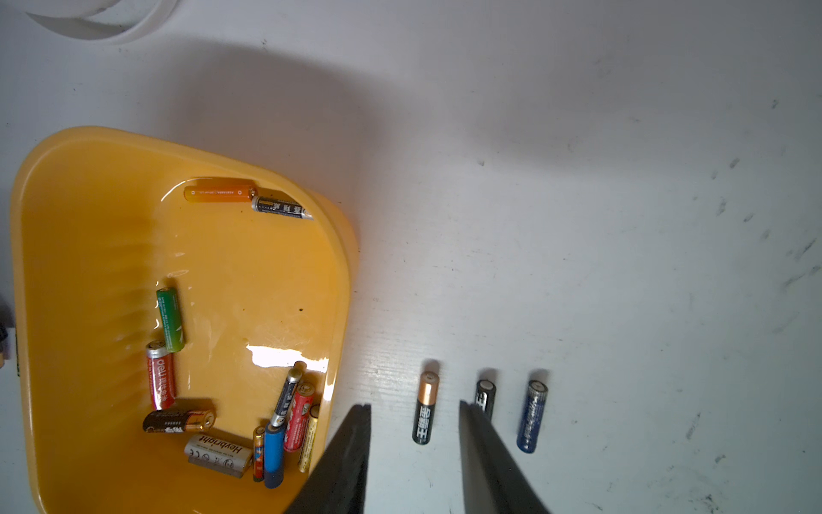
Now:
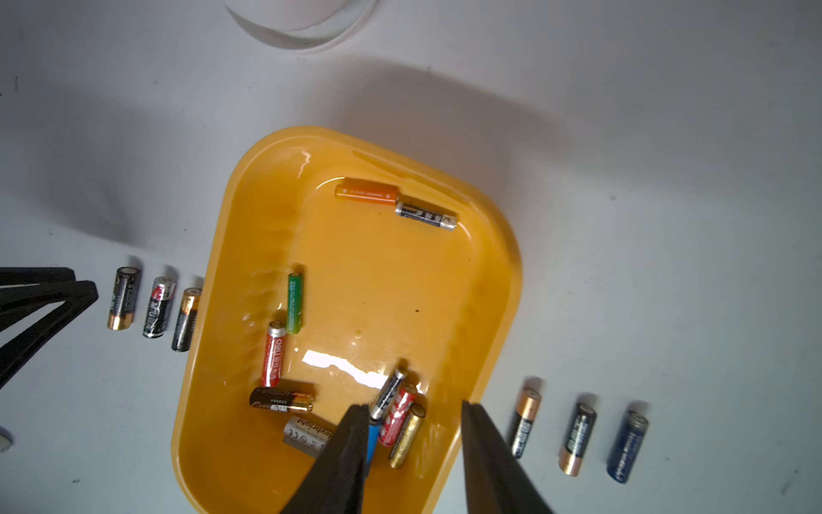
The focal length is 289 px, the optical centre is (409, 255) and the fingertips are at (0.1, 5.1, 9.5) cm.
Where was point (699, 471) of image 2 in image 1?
[605, 429]
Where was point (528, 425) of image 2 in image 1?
[428, 410]
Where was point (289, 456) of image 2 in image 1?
[199, 475]
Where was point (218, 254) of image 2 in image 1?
[23, 283]
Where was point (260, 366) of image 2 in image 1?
[148, 390]
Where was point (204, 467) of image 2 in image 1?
[90, 503]
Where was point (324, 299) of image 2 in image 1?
[203, 311]
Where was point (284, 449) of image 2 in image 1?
[191, 469]
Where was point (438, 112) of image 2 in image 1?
[282, 92]
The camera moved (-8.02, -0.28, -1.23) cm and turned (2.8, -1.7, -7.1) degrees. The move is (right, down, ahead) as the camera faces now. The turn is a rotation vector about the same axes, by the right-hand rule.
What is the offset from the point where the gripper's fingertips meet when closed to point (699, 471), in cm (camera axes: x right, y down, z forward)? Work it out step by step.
In image 1: (605, 429)
Lens distortion: small
With the camera's turn undone = (605, 429) rotated by (-2.8, 1.7, 7.1) degrees = (599, 478)
Parallax in x = 599 − 699 = -100 px
Pixels from centre = 599 − 409 = 190 px
Depth = (focal length × move right − pixels from centre × move ahead) ÷ parallax = (289 × (-8.02) − 190 × (-1.23)) ÷ (-100) = (-2317.78 − (-233.7)) ÷ (-100) = -2084.08 ÷ (-100) = 20.8 cm
Right of the camera ≈ 21.0 cm
Down from the camera ≈ 14.6 cm
From the fingertips = (right, down, depth) − fingertips = (21.0, 14.6, 20.8) − (0.1, 5.1, 9.5) = (20.9, 9.5, 11.3) cm
Between the fingers? no
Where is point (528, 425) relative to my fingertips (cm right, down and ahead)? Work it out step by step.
In image 1: (428, 410)
Lens distortion: small
With the camera's turn undone = (428, 410) rotated by (-2.8, 1.7, 7.1) degrees = (416, 431)
Parallax in x = 416 − 528 = -112 px
Pixels from centre = 416 − 409 = 7 px
Depth = (focal length × move right − pixels from centre × move ahead) ÷ parallax = (289 × (-8.02) − 7 × (-1.23)) ÷ (-112) = (-2317.78 − (-8.61)) ÷ (-112) = -2309.17 ÷ (-112) = 20.6 cm
Right of the camera ≈ 8.5 cm
Down from the camera ≈ 11.4 cm
From the fingertips = (right, down, depth) − fingertips = (8.5, 11.4, 20.6) − (0.1, 5.1, 9.5) = (8.4, 6.3, 11.1) cm
Between the fingers? no
